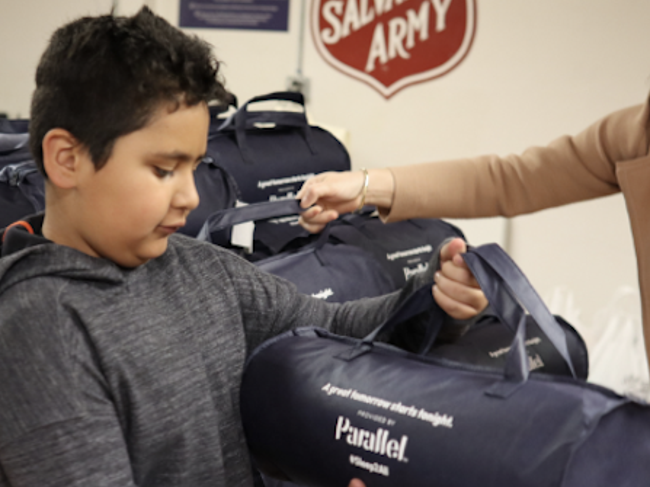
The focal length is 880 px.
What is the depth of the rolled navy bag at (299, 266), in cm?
165.7
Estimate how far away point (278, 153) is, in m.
2.160
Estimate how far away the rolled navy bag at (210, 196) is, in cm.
187.0
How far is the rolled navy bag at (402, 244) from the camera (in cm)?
190.9
